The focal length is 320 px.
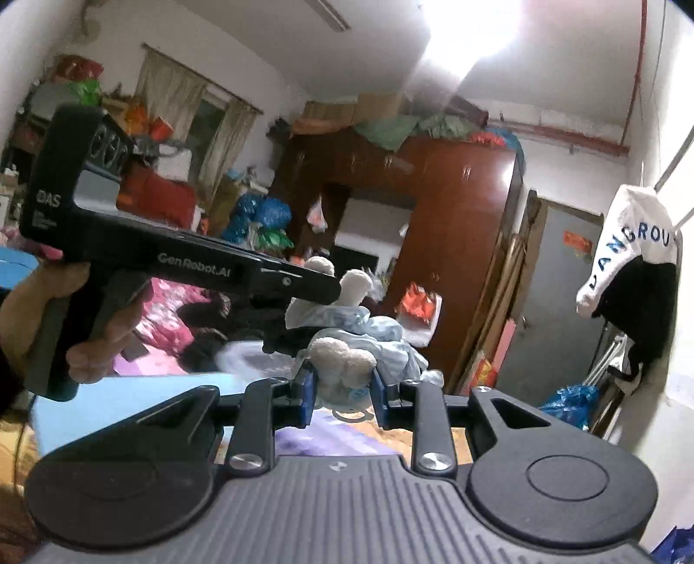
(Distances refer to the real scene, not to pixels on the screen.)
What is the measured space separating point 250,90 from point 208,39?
0.948m

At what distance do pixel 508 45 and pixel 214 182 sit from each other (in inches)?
137.58

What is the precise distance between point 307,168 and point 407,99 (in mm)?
1367

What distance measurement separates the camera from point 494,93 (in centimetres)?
261.2

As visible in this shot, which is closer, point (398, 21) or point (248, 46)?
point (398, 21)

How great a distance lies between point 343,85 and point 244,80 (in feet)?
4.204

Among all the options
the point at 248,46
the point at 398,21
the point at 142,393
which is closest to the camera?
the point at 142,393

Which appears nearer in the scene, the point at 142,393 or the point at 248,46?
the point at 142,393

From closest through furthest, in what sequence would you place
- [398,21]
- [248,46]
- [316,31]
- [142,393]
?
[142,393]
[398,21]
[316,31]
[248,46]

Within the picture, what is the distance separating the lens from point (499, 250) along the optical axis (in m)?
2.425

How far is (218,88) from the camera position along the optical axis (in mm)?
3192

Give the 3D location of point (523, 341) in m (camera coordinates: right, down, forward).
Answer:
(1.493, 0.429, 2.358)

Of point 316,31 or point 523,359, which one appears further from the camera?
point 316,31

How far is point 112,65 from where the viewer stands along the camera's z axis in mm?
2087

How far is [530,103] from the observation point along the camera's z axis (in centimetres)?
246.1

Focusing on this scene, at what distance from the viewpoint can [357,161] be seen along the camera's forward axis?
122.43 inches

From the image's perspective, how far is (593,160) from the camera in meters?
2.259

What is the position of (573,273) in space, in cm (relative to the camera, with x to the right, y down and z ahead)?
(189.8, -12.6, 217.3)

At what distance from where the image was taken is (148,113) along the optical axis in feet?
8.766

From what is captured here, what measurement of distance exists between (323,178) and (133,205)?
198.3 centimetres

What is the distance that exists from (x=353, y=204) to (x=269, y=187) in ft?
3.598

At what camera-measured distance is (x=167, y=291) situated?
1.555 meters

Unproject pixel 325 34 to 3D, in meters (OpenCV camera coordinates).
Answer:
(-0.182, -2.732, 2.671)
